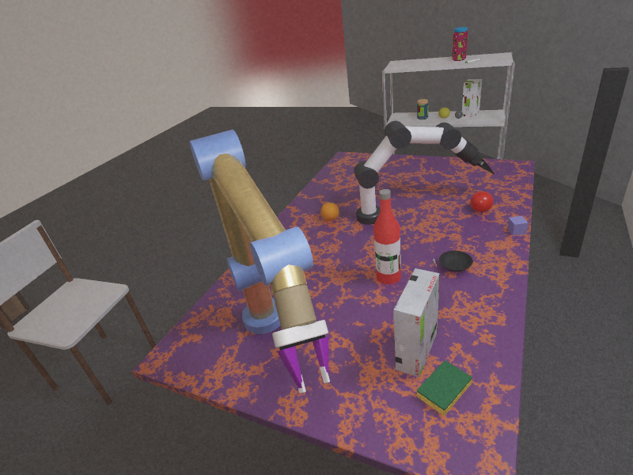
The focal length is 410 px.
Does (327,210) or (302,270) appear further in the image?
(327,210)

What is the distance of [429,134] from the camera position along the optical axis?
1.436 m

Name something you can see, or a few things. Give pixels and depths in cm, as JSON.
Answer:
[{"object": "sponge", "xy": [444, 387], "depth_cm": 91.8}, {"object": "bowl", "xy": [456, 260], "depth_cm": 131.0}, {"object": "bottle", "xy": [387, 242], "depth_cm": 117.9}, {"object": "cube", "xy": [517, 226], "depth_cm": 136.5}]

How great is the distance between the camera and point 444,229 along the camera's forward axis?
1.467m

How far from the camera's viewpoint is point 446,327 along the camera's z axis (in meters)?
1.094

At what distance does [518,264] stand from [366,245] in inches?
19.10

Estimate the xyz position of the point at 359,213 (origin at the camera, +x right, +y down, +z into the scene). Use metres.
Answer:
(0.165, -0.092, 1.571)

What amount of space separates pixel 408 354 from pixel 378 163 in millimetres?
728

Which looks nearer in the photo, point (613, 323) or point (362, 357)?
point (362, 357)

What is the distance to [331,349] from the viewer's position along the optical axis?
1083mm

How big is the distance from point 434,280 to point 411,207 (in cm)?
71.1

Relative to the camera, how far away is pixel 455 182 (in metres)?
1.746

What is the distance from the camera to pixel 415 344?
921mm

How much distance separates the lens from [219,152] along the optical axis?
899 millimetres

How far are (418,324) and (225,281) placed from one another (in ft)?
2.399

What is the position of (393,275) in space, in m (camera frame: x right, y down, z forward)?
(0.234, 0.116, 1.248)

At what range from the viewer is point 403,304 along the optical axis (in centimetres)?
90.2

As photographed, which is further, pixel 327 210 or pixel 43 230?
pixel 43 230
